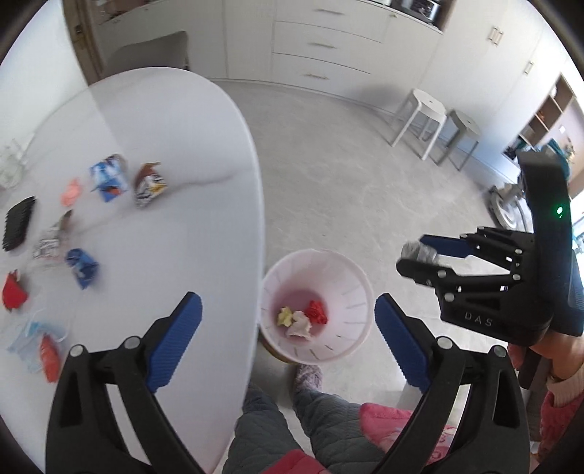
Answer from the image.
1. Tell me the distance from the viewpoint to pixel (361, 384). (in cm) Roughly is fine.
83 cm from the camera.
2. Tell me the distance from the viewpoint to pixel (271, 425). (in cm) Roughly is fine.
41 cm from the camera.
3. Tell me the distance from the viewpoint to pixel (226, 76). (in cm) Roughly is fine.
160 cm from the camera.
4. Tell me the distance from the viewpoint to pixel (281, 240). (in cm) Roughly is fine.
107 cm from the camera.
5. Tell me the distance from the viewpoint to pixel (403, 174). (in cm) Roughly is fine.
134 cm from the camera.
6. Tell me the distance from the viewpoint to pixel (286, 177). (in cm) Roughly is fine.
123 cm from the camera.
